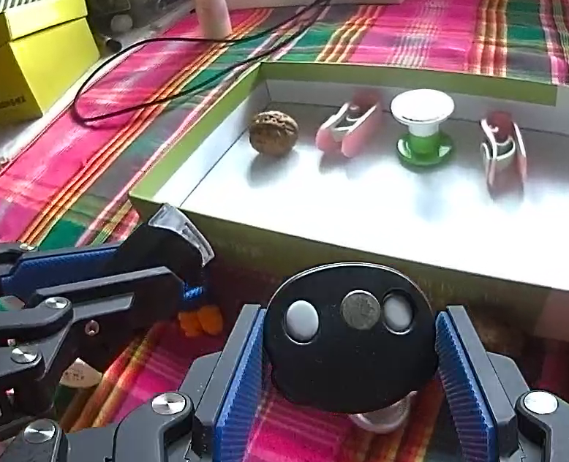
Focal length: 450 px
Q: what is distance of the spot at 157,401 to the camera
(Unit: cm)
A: About 8.4 centimeters.
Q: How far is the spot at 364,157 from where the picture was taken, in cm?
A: About 26.2 centimeters.
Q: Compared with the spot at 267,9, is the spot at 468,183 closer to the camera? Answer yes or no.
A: Yes.
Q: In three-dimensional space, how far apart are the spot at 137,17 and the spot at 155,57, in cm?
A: About 18.0 centimeters.
